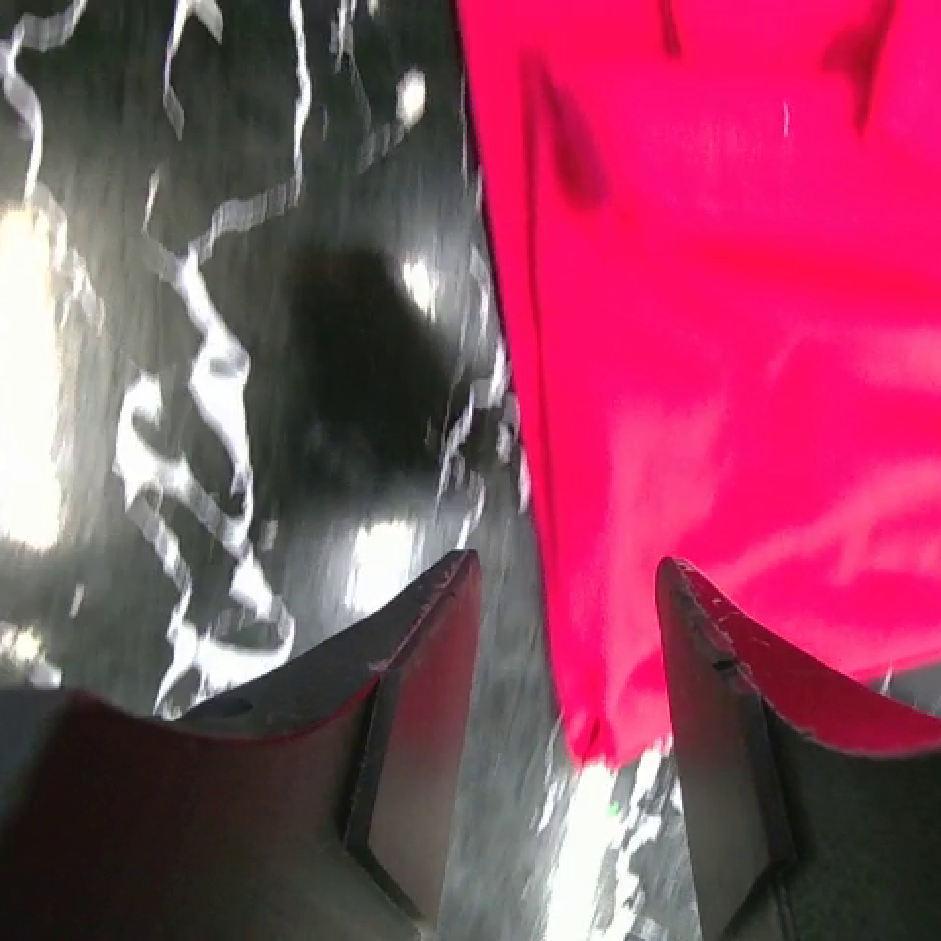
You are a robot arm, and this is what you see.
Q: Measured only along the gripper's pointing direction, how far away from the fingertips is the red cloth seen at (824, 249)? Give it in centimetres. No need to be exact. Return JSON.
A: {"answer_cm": 7}
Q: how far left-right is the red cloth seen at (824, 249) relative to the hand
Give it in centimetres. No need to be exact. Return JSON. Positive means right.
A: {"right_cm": 6}
